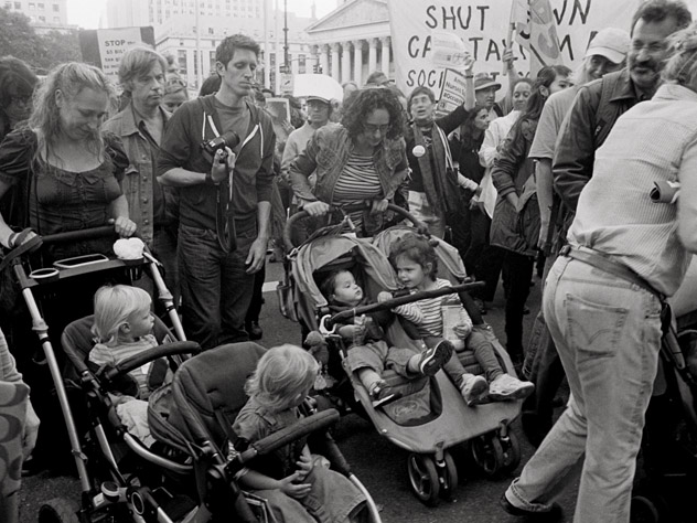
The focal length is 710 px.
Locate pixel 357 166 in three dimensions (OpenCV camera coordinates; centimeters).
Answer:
(6, -61, 457)

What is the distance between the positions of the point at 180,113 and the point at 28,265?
129 centimetres

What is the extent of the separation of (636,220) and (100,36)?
714 centimetres

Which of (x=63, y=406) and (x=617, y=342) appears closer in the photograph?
(x=617, y=342)

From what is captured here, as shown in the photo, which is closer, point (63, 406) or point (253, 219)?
point (63, 406)

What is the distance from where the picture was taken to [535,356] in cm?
401

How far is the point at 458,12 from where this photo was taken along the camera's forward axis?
7.53 metres

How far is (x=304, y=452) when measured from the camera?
2713 mm

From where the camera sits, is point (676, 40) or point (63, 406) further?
point (63, 406)

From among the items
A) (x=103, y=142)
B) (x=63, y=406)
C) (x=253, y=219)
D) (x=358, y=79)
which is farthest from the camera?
(x=358, y=79)

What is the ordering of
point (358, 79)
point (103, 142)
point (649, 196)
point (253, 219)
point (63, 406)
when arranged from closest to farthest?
1. point (649, 196)
2. point (63, 406)
3. point (103, 142)
4. point (253, 219)
5. point (358, 79)

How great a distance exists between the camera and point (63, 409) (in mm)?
2978

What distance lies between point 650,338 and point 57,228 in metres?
2.78

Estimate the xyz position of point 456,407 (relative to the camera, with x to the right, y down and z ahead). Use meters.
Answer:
(0.54, 0.73, 3.56)

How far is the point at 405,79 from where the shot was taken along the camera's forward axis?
25.7 feet

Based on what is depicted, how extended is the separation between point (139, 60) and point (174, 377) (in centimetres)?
274

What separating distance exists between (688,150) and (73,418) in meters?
2.61

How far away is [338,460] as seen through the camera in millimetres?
2777

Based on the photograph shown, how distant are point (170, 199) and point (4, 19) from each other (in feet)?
129

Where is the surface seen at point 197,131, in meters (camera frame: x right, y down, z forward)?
(-0.89, -0.77, 4.21)

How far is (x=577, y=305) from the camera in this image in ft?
8.40

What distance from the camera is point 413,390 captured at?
361cm

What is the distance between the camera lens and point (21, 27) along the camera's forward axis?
38965 mm
